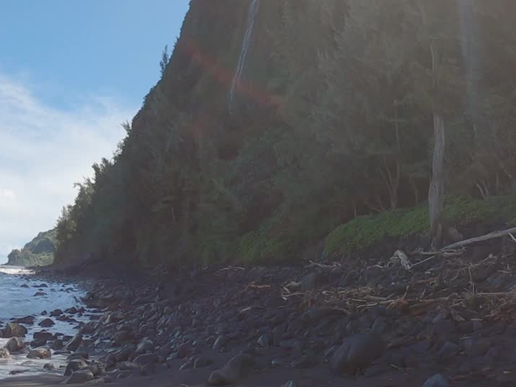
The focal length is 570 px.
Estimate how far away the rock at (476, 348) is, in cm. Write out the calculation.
Opposite edges: (462, 347), (491, 345)
Physical size ≈ 23.9 cm
Apparent size = √((491 − 462)² + (347 − 345)²) = 29 px
Depth = focal length × physical size ÷ apparent size = 570 × 23.9 ÷ 29 = 469.8 cm
